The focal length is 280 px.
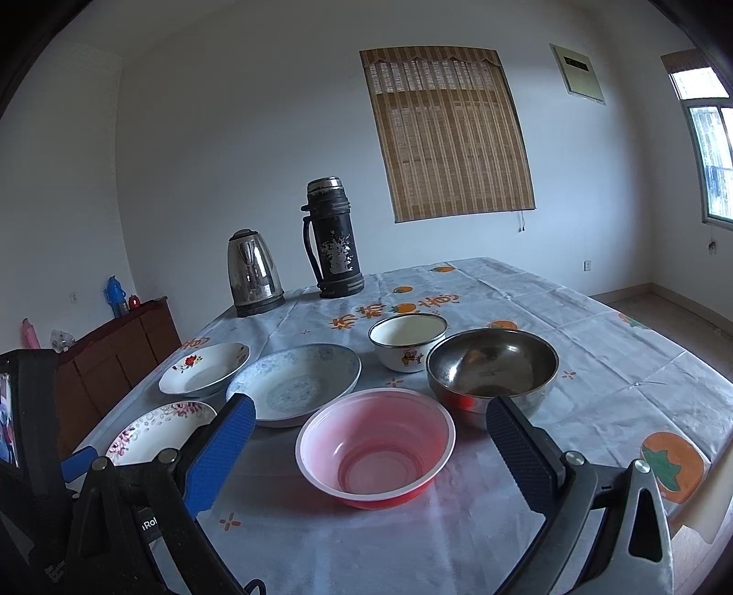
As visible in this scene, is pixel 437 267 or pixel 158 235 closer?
pixel 437 267

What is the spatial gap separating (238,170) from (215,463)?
7.549 ft

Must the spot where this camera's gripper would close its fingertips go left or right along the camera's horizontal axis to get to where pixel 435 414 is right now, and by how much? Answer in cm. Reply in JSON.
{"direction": "right", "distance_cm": 5.0}

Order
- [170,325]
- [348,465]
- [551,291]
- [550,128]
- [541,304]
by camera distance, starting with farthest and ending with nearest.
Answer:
[170,325] > [550,128] > [551,291] > [541,304] > [348,465]

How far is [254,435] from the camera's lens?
276 millimetres

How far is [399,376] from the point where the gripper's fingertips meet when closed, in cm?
22.9

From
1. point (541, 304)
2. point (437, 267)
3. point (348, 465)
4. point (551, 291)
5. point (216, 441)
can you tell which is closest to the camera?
point (216, 441)

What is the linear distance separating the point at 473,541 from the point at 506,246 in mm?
2243

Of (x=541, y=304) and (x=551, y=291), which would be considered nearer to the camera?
(x=541, y=304)

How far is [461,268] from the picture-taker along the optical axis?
0.856 meters

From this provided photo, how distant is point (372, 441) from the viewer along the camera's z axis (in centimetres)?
24.0

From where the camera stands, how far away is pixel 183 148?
5.594 ft

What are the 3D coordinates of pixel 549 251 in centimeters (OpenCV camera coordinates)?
(152.8, -53.7, 200.2)

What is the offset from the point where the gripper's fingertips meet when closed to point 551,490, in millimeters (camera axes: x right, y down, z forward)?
(49, 12, -75)

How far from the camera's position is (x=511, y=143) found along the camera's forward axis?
1.737 meters

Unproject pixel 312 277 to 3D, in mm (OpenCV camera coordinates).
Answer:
(-430, -286, 2082)

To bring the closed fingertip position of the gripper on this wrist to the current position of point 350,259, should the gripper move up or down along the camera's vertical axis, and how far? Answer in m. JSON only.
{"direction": "up", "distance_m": 0.188}

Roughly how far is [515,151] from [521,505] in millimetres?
2411

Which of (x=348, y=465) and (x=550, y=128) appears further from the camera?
(x=550, y=128)

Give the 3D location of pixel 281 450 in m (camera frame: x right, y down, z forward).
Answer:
(-0.089, 0.137, 0.252)

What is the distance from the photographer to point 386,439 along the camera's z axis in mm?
241

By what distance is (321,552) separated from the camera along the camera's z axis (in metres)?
0.143

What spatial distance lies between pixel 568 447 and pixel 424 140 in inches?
84.83

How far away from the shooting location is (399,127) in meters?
1.751

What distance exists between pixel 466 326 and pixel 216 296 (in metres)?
2.241

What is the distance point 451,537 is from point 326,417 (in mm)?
140

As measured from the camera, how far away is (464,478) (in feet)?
0.620
